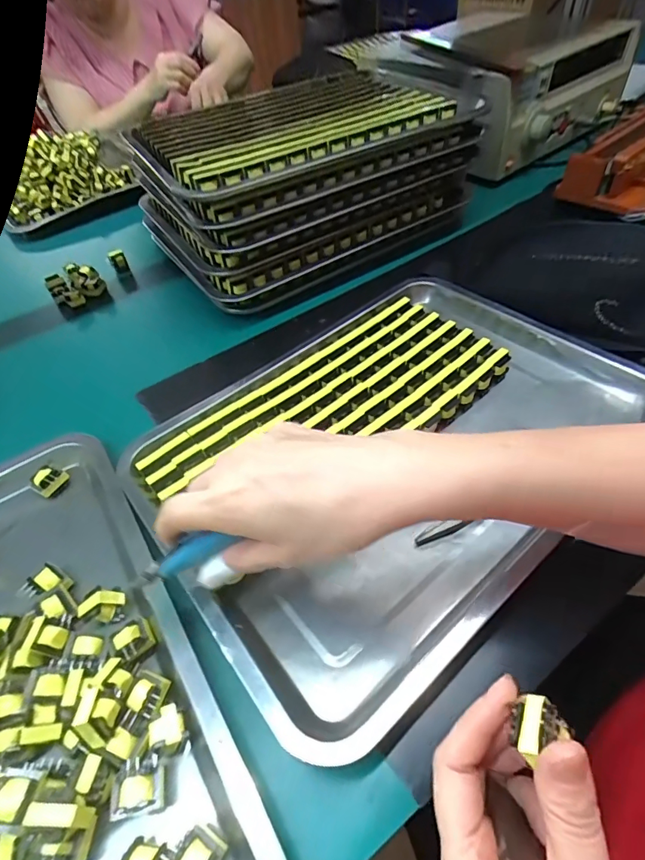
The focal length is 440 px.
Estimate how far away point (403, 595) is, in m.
0.363
